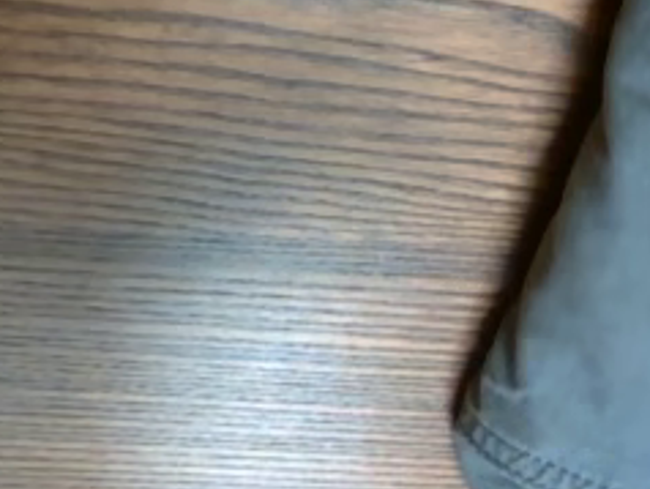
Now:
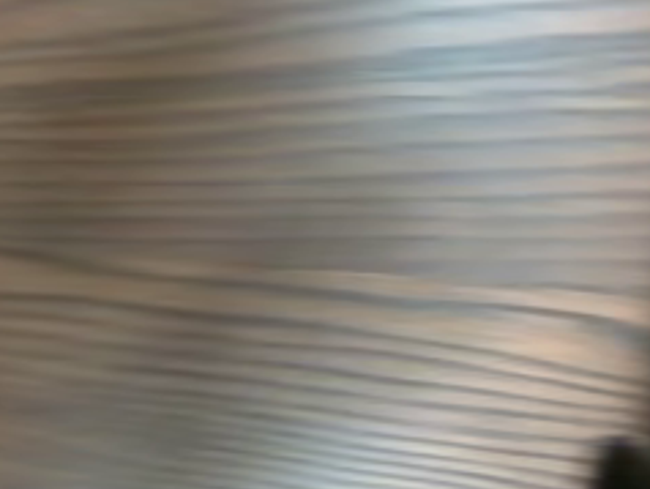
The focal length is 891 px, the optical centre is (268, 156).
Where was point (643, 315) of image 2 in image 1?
[556, 3]
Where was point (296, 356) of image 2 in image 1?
[180, 55]
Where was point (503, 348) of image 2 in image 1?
[409, 43]
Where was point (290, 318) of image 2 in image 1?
[173, 11]
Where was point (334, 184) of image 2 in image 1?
out of view
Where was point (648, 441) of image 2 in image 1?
[557, 142]
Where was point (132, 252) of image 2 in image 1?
out of view
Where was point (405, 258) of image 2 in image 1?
out of view
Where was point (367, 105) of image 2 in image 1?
out of view
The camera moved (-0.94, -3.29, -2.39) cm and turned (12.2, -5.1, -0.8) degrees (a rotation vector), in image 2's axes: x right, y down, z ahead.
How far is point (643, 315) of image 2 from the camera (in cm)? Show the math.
Match in image 1: (556, 3)
Lens distortion: small
With the camera's turn undone = (556, 3) rotated by (-12.2, 5.1, 0.8) degrees = (643, 197)
Shift in y = 197 - 315 = -118 px
Pixels from centre = 197 - 156 = 41 px
Depth = (focal length * move down - pixels from centre * move ahead) / shift = (891 * (-3.29) - 41 * (-2.39)) / (-118) = (-2931.39 - (-97.99)) / (-118) = -2833.4 / (-118) = 24.0 cm
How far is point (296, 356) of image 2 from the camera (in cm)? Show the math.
Match in image 1: (180, 55)
Lens distortion: small
With the camera's turn undone = (180, 55) rotated by (-12.2, 5.1, 0.8) degrees = (260, 245)
Shift in y = 245 - 356 = -111 px
Pixels from centre = 245 - 156 = 89 px
Depth = (focal length * move down - pixels from centre * move ahead) / shift = (891 * (-3.29) - 89 * (-2.39)) / (-111) = (-2931.39 - (-212.71)) / (-111) = -2718.68 / (-111) = 24.5 cm
